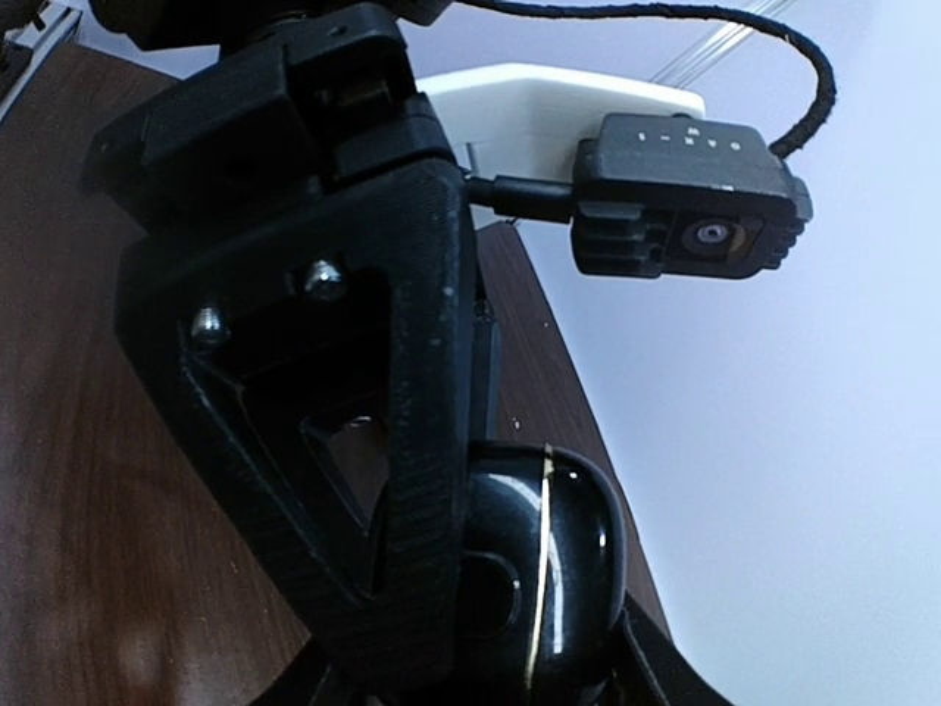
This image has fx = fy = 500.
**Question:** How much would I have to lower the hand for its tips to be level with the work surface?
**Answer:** The tips are 214 mm up.

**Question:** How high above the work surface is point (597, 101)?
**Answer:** Its height is 282 mm.

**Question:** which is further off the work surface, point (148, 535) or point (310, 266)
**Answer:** It's point (310, 266).

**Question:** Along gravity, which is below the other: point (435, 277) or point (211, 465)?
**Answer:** It's point (211, 465).

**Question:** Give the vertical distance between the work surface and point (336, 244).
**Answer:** Its height is 245 mm.

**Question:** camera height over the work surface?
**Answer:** It's 290 mm up.

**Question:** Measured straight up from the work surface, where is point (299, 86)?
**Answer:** Its height is 254 mm.

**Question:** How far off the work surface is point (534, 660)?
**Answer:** Its height is 237 mm.

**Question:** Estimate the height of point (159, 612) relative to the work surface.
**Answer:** It's 0 mm up.

